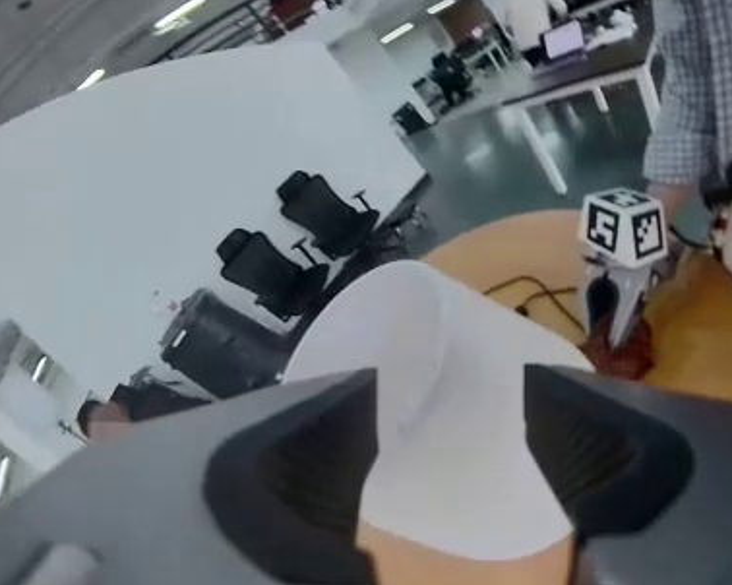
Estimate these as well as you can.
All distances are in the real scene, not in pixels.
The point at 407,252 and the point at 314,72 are 2.1 m apart.
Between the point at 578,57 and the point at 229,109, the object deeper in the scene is the point at 229,109.
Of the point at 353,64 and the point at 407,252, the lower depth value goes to the point at 407,252.
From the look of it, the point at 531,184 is 1.7 m from the camera.
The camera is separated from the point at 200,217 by 2.3 m.
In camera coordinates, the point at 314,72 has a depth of 2.5 m.
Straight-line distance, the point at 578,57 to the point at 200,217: 2.8 m.
